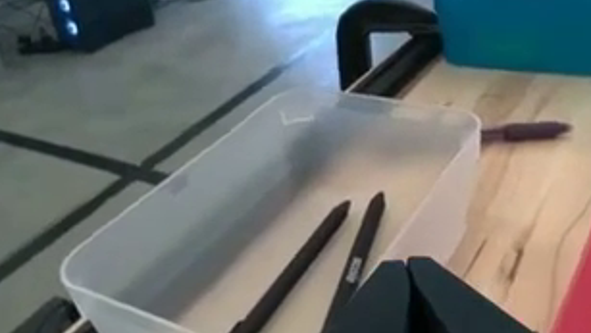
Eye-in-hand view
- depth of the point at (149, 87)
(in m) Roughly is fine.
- Looks like 2.77 m.
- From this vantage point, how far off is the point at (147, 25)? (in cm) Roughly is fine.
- It's roughly 347 cm from the lens.
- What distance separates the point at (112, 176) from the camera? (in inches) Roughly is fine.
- The point at (112, 176) sits about 85 in away.
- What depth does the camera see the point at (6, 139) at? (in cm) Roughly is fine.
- Depth: 255 cm.
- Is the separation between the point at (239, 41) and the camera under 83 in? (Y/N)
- N
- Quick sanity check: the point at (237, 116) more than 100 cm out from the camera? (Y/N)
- Y
